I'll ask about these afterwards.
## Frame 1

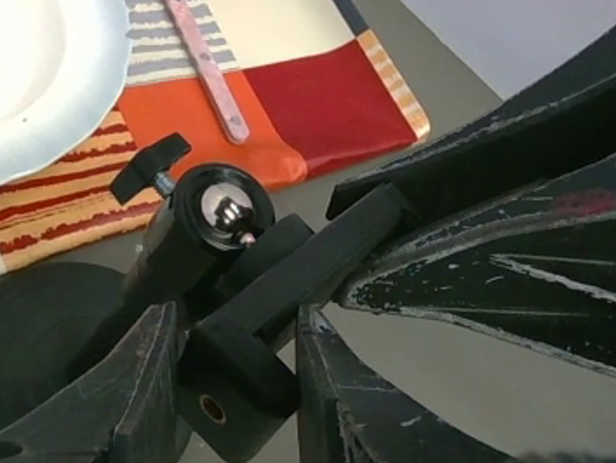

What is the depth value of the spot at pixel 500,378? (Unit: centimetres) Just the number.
42.8
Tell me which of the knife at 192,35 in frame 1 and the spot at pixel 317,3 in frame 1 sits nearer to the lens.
knife at 192,35 in frame 1
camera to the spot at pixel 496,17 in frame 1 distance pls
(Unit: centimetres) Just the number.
58.1
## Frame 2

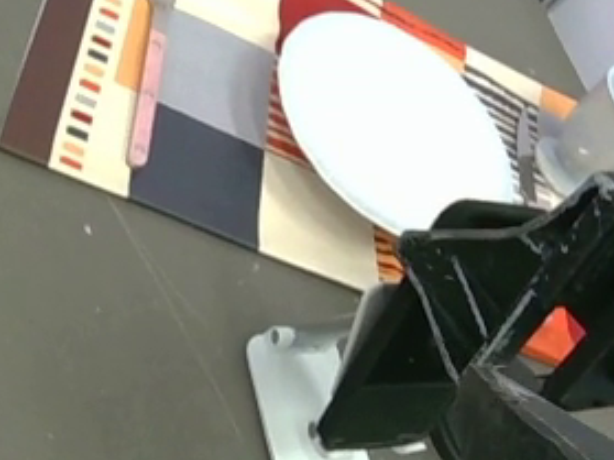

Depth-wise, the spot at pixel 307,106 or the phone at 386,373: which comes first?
phone at 386,373
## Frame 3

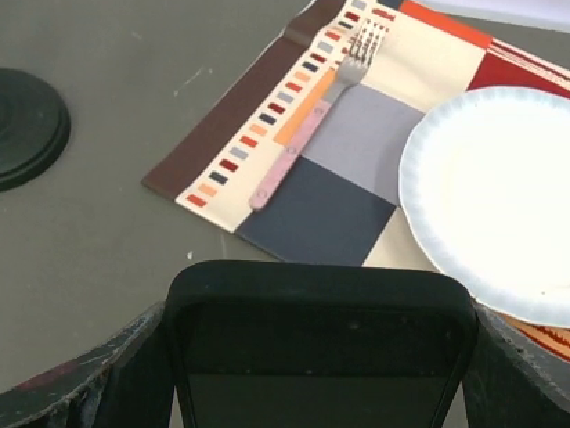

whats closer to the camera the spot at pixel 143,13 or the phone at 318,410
phone at 318,410
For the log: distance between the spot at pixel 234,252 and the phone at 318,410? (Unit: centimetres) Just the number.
25.6
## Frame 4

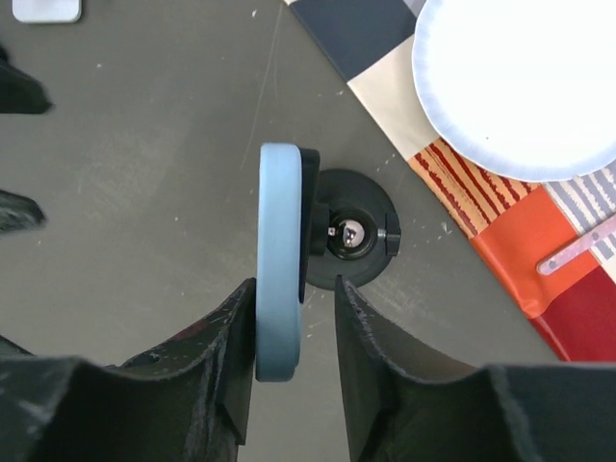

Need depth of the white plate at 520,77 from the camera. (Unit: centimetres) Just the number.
32.9
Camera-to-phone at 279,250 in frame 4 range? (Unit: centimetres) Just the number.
11.3
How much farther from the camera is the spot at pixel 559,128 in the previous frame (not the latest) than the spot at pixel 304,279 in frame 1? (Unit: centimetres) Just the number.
27.8
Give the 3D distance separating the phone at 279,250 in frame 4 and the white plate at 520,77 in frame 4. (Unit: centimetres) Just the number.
32.4
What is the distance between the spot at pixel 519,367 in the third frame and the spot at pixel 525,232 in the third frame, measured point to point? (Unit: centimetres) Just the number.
32.1
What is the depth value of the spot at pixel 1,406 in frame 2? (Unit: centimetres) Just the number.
41.3
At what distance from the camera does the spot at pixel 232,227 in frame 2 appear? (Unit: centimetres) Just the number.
55.6
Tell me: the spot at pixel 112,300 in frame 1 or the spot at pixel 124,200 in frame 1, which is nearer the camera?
spot at pixel 124,200 in frame 1
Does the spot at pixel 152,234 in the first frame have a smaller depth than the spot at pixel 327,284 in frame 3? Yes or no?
no
